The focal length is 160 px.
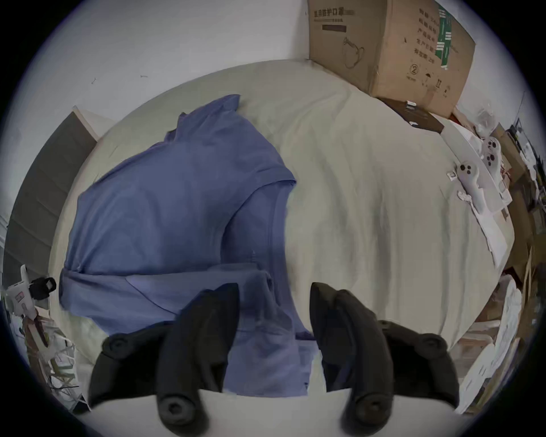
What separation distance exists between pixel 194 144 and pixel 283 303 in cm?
29.1

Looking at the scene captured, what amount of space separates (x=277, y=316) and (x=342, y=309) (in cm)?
10.4

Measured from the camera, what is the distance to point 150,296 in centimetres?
16.5

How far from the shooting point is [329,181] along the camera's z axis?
0.200m

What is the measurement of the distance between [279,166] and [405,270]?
20.7 centimetres

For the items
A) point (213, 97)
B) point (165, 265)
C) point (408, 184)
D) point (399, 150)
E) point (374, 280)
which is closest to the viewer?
point (374, 280)

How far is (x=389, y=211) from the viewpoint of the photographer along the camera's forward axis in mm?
175

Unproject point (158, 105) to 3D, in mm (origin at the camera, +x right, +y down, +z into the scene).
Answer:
(-498, -495, 469)

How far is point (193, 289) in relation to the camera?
0.544ft

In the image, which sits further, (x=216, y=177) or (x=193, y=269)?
(x=216, y=177)

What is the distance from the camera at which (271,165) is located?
0.207 metres

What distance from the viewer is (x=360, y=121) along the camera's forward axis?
0.858 feet

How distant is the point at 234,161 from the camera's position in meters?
0.220

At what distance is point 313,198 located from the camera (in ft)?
0.625

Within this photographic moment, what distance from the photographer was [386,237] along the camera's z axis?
16.1 centimetres

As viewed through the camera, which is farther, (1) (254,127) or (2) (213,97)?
(2) (213,97)

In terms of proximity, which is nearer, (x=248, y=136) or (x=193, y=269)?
(x=193, y=269)

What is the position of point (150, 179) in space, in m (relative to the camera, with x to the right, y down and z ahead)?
(-0.222, -0.071, 0.232)

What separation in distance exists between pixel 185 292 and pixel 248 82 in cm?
58.1

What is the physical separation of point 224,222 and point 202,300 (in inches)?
4.15

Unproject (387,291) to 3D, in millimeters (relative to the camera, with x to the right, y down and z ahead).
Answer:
(125, 80, 136)

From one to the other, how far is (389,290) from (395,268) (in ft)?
0.085

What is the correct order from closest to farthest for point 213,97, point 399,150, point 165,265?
point 165,265, point 399,150, point 213,97
